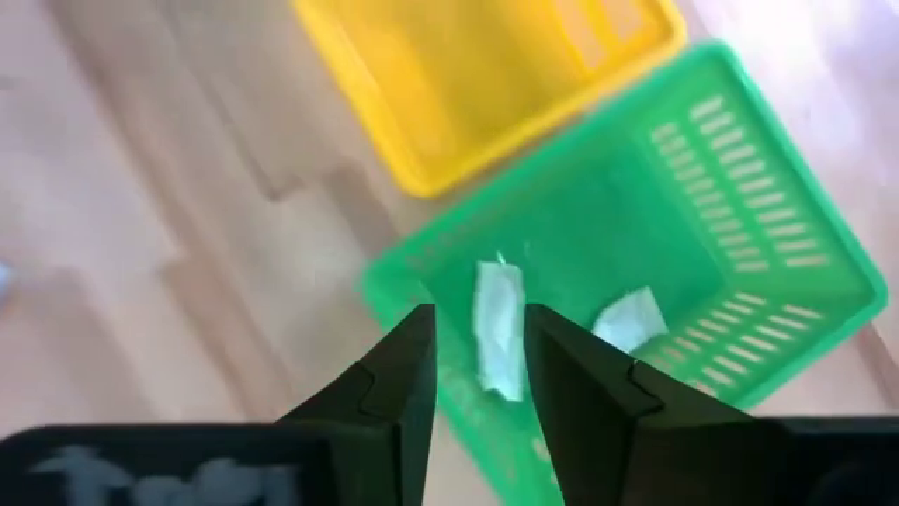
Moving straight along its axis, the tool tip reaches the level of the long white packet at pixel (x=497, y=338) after 8 cm.
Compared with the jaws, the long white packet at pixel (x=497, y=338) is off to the right.
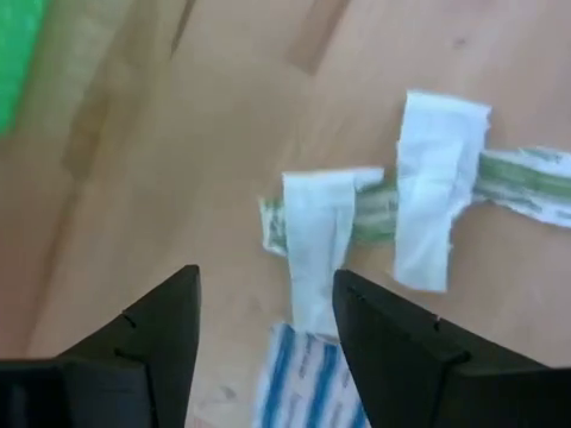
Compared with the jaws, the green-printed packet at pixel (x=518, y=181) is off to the right.
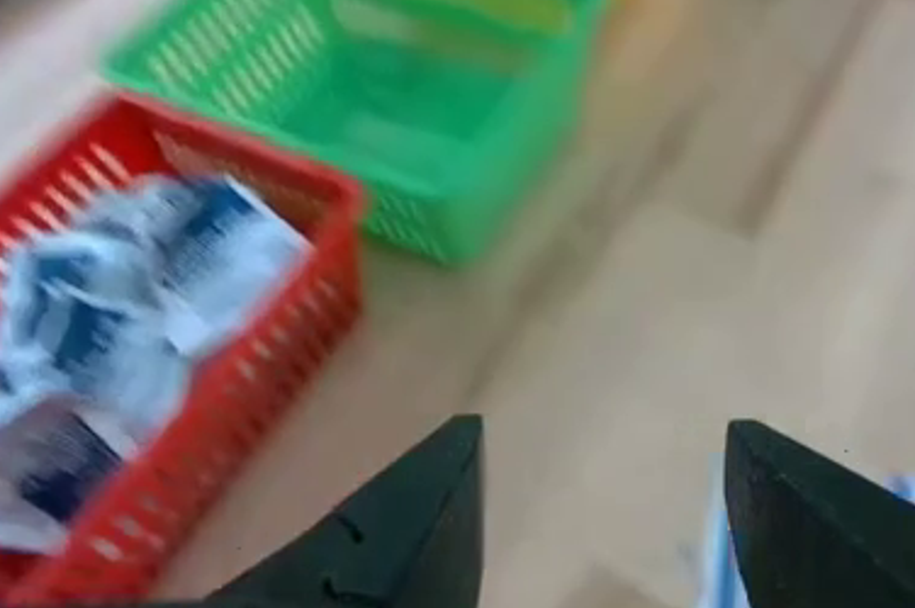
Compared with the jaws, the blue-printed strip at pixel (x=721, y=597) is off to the right.
